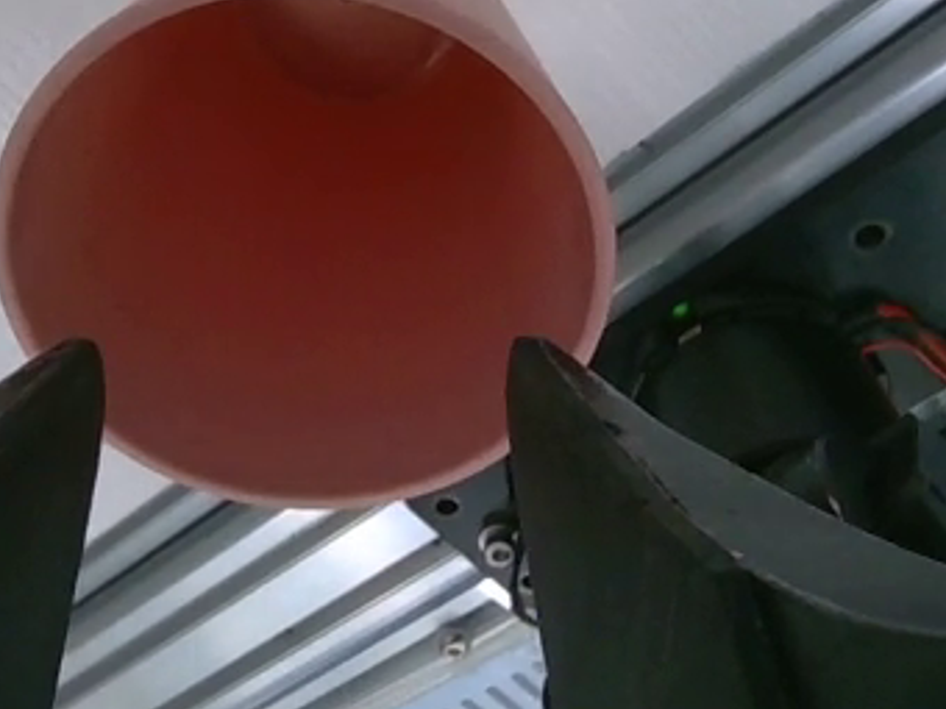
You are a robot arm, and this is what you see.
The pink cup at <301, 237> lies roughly 77 mm from the fingertips.
